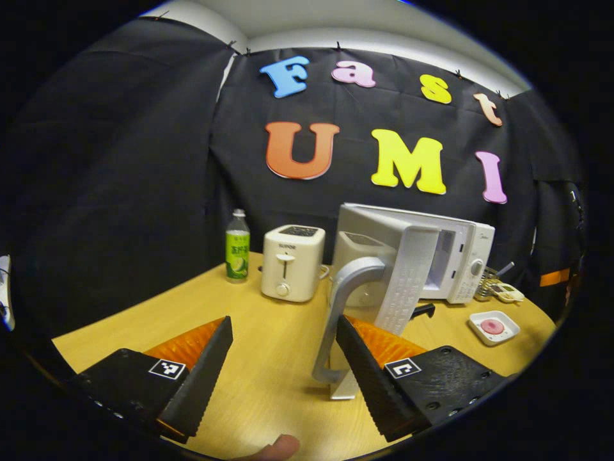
* **spatial distance the spot at column 407, row 180 to the cream toaster at column 292, row 262:** 71.0 centimeters
* **far object the spot at column 174, row 319 vs the spot at column 407, row 180:** the spot at column 407, row 180
* **the cream toaster at column 292, row 262 depth from viewpoint:** 40.9 centimeters
* **distance from the green-labelled bottle at column 238, row 247 to the spot at column 206, row 356:** 41.2 centimeters
* **the spot at column 191, row 223 vs the green-labelled bottle at column 238, row 247 depth delta:** 33.1 centimeters
* **deeper of the spot at column 290, row 237 and the spot at column 154, row 340:** the spot at column 290, row 237
* **range to the spot at column 312, row 308:** 41.8 centimeters
* **direct distance the spot at column 154, row 340–the spot at column 191, row 223:** 68.5 centimeters
